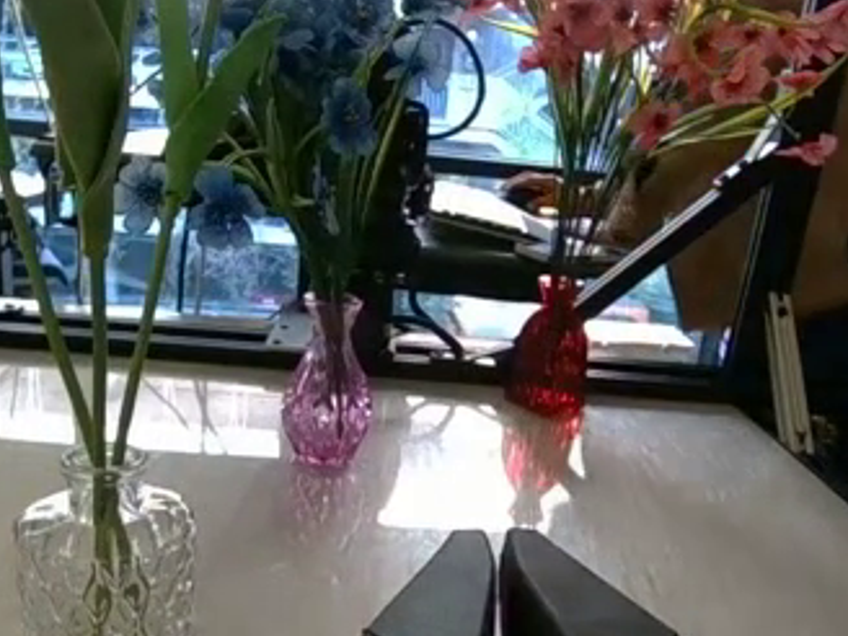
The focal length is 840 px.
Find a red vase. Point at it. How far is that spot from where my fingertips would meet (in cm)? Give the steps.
Where the fingertips would meet: at (499, 563), depth ≈ 11.0 cm
Red vase: at (549, 355), depth ≈ 73.9 cm
Forward = object depth - fingertip depth = 73.9 - 11.0 = 62.9 cm
Right of the fingertips ≈ 10.2 cm
Down from the fingertips ≈ -7.3 cm
Total distance = √(forward² + right² + down²) = √(62.9² + 10.2² + (-7.3)²) = 64.1 cm
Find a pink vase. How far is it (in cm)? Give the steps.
Position in the image: (324, 399)
Edge pixels: (290, 382), (365, 382)
Size in the image = 365 - 290 = 75 px
Real size ≈ 5.1 cm
Depth = focal length × real size / size in the image = 840 × 5.1 / 75 = 57.1 cm
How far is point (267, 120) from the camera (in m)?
0.452
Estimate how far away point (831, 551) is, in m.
0.527
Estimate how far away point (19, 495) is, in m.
0.472
